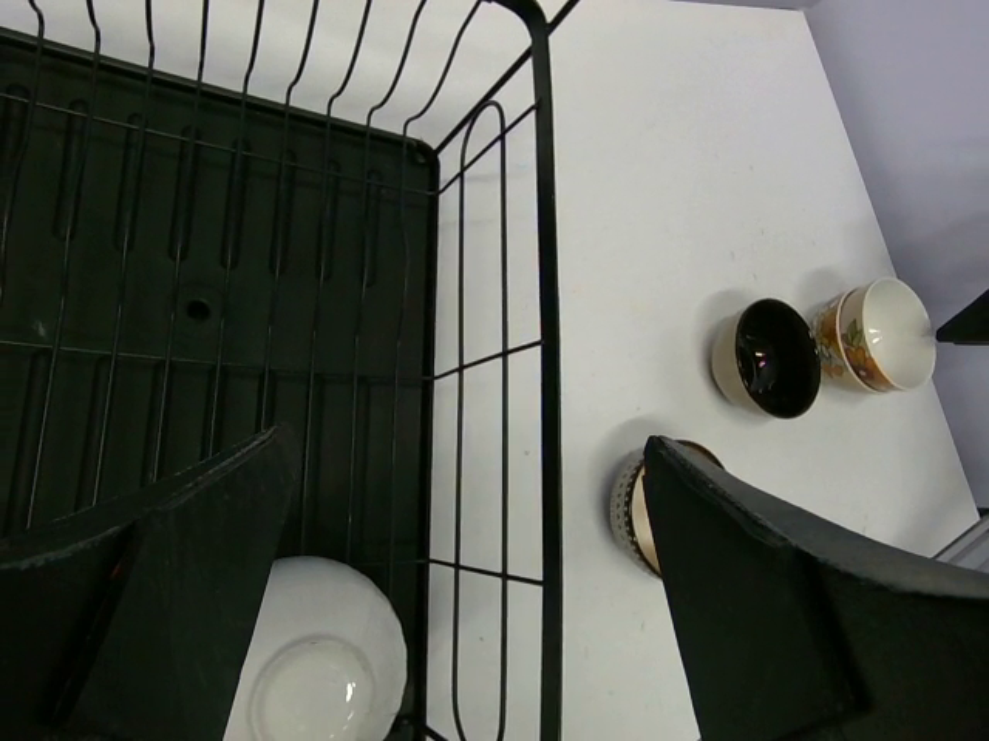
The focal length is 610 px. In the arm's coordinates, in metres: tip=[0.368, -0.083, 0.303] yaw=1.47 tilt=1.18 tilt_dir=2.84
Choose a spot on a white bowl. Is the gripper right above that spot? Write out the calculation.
White bowl: at (325, 664)
Where the gripper would land: (294, 497)
Offset right in the image ≈ 0.004 m
Offset up in the image ≈ -0.081 m
Image right, in the arm's axes = (cos(yaw), sin(yaw)) = (cos(1.47), sin(1.47)) = (0.101, 0.995)
Image up, in the arm's axes = (-sin(yaw), cos(yaw)) = (-0.995, 0.101)
Move = offset right × image right + offset up × image up = 0.004 × (0.101, 0.995) + (-0.081) × (-0.995, 0.101) = (0.081, -0.004) m
Target = tip + move = (0.368, -0.083) + (0.081, -0.004) = (0.449, -0.087) m
Distance to move = √(0.081² + (-0.004)²) = 0.081 m
Lined up (within 0.02 m)? 0.081 ≥ 0.02, so no
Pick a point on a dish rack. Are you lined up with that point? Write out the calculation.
Dish rack: at (280, 216)
Where the gripper would land: (294, 497)
Offset right in the image ≈ -0.032 m
Offset up in the image ≈ 0.183 m
Image right, in the arm's axes = (cos(yaw), sin(yaw)) = (cos(1.47), sin(1.47)) = (0.101, 0.995)
Image up, in the arm's axes = (-sin(yaw), cos(yaw)) = (-0.995, 0.101)
Move = offset right × image right + offset up × image up = -0.032 × (0.101, 0.995) + 0.183 × (-0.995, 0.101) = (-0.185, -0.013) m
Target = tip + move = (0.368, -0.083) + (-0.185, -0.013) = (0.183, -0.096) m
Distance to move = √((-0.185)² + (-0.013)²) = 0.185 m
Lined up (within 0.02 m)? 0.185 ≥ 0.02, so no
